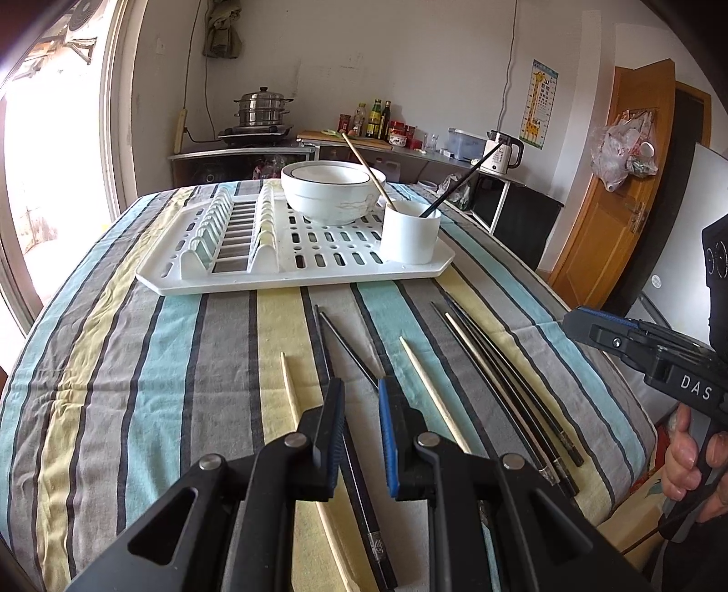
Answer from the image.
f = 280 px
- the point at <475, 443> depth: 17 cm
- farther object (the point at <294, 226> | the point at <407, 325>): The point at <294, 226>
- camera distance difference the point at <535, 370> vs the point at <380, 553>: 13 cm
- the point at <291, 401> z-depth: 18 cm
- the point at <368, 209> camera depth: 38 cm
